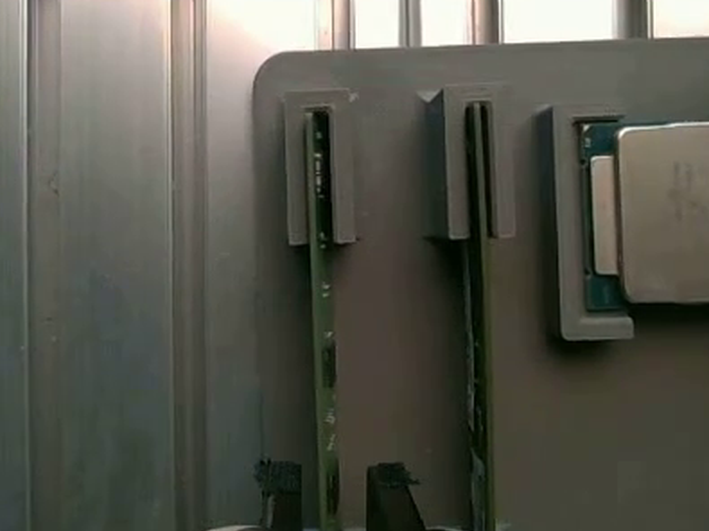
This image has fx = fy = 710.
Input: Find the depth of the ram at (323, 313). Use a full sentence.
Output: In this image, the depth of the ram at (323, 313) is roughly 169 millimeters.
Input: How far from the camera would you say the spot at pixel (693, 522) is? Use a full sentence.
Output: The camera is separated from the spot at pixel (693, 522) by 192 millimeters.
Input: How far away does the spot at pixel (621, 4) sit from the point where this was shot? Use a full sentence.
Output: The z-distance from the camera to the spot at pixel (621, 4) is 194 millimeters.
